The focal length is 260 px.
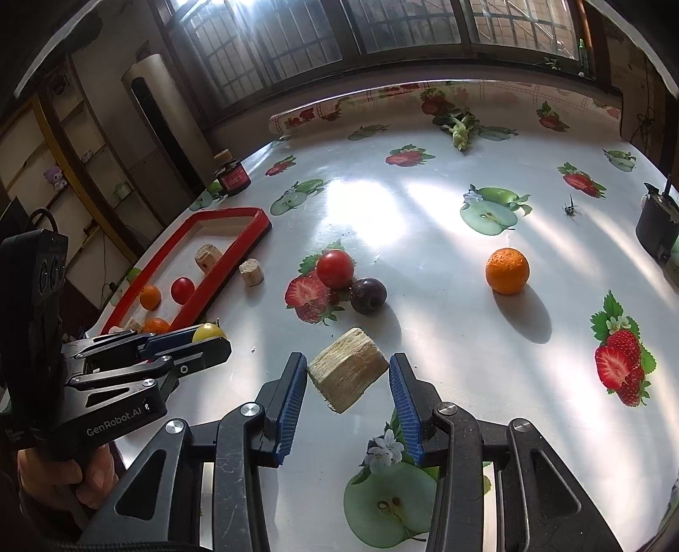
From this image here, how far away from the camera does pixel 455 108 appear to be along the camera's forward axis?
425mm

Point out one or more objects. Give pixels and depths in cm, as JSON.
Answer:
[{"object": "tan cork-like block", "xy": [347, 375], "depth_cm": 11.4}]

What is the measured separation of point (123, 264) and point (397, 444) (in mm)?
2361

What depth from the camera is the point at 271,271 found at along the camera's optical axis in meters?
0.267

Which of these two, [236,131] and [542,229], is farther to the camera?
[236,131]

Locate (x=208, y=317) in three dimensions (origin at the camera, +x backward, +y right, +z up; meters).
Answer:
(-0.253, -0.149, -0.027)

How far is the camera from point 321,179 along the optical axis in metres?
0.374

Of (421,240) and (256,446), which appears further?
(421,240)

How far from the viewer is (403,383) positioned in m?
0.096

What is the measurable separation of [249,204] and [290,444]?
0.411 metres

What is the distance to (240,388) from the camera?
18.8cm

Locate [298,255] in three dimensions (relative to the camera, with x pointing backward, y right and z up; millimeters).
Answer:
(-269, -51, 39)

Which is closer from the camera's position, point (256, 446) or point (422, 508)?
point (256, 446)

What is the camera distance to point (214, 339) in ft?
0.510

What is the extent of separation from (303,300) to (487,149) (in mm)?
348

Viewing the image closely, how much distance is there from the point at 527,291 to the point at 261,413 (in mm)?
194

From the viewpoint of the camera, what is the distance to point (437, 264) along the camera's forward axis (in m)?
0.209

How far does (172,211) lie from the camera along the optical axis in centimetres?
174.1
